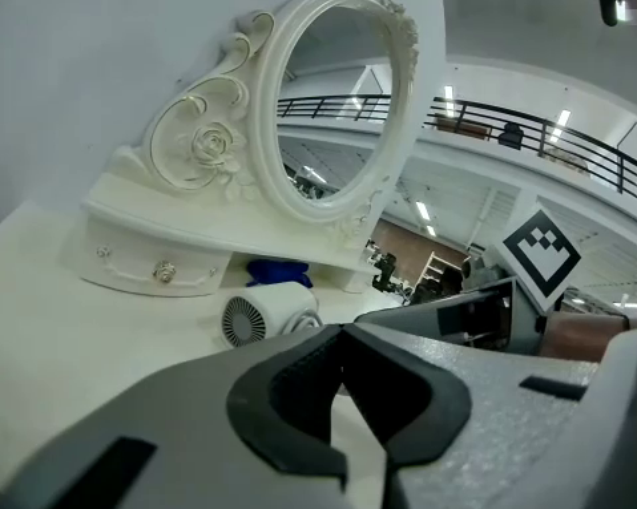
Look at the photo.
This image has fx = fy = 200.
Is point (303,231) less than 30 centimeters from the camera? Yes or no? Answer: no
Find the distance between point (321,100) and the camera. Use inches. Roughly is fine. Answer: 146
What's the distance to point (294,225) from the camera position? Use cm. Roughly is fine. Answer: 48
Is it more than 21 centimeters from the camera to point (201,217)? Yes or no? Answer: yes
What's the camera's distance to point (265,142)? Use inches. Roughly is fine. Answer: 12
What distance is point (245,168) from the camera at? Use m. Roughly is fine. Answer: 0.33
